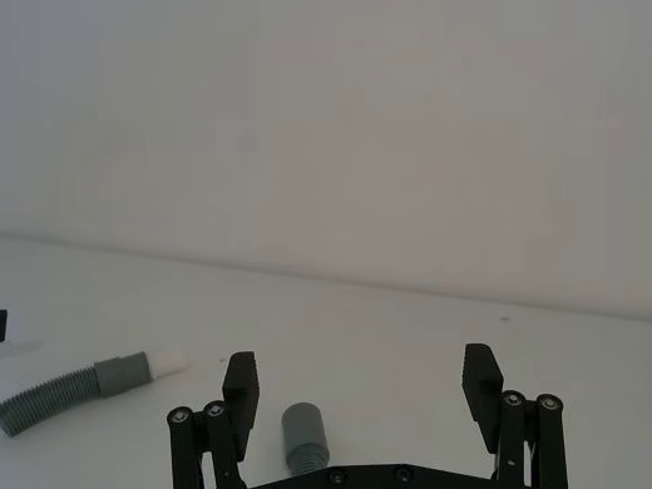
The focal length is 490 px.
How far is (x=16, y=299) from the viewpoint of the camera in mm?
500

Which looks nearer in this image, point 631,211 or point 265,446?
point 265,446

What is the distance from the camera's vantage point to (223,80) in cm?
50.2

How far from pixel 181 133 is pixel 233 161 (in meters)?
0.06

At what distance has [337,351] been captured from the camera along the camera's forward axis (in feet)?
1.39

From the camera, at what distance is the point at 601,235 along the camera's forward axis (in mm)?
489

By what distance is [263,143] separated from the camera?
523 mm

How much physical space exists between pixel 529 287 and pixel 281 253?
28.3cm

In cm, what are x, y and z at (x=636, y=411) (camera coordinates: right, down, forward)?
(23.9, 12.9, 36.5)

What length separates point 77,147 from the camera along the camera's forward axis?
1.885ft

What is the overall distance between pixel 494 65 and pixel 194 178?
335 mm

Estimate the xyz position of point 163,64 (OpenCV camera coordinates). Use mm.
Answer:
(-165, -183, 509)

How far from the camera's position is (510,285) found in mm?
534

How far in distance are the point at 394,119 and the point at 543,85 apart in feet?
0.45

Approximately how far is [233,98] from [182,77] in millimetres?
57

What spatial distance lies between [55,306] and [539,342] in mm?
469

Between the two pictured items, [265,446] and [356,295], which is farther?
[356,295]

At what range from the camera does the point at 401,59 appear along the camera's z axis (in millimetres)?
453

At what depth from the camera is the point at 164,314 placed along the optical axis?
478 millimetres

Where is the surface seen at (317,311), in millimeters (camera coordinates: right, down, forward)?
(-8, 65, 477)
